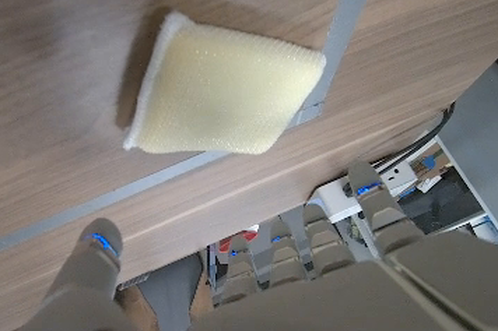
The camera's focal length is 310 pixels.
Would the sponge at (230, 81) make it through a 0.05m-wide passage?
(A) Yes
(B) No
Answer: (B)
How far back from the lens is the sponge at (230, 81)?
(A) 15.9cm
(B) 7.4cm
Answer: (A)
